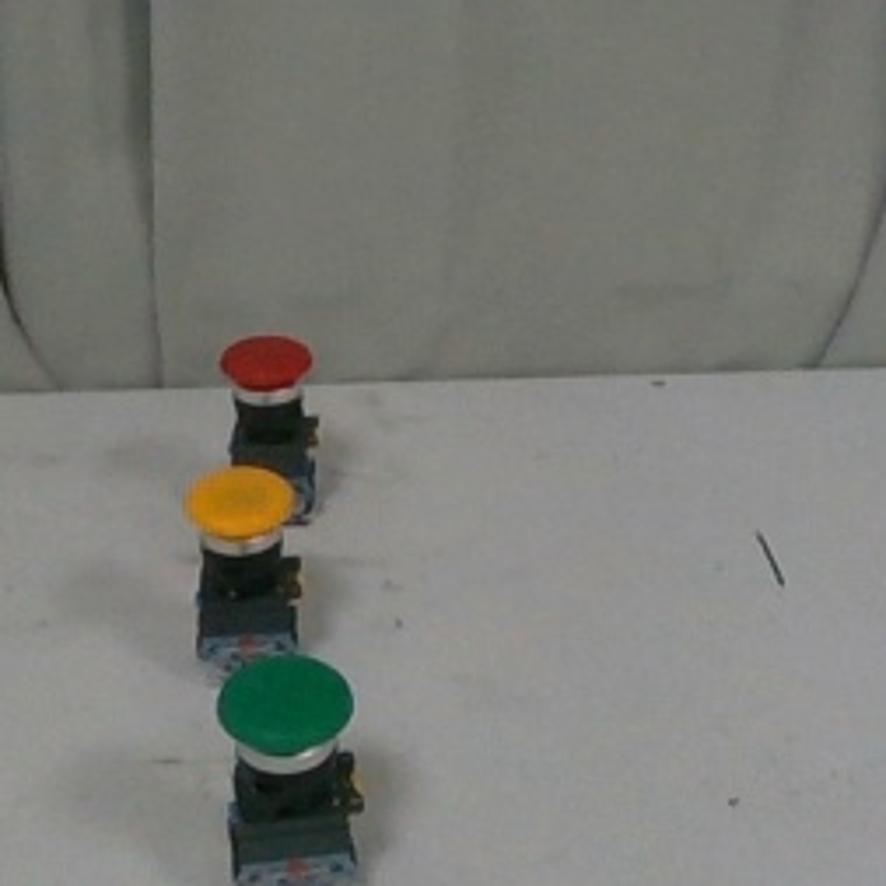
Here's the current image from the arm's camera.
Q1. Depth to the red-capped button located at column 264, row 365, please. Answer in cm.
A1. 57.3cm

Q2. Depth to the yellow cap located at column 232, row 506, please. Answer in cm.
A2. 48.3cm

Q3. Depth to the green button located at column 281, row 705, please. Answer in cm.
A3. 39.3cm

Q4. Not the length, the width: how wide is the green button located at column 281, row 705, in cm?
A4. 3.7cm

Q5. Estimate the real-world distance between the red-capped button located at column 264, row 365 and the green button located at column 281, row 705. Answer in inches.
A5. 8.3in

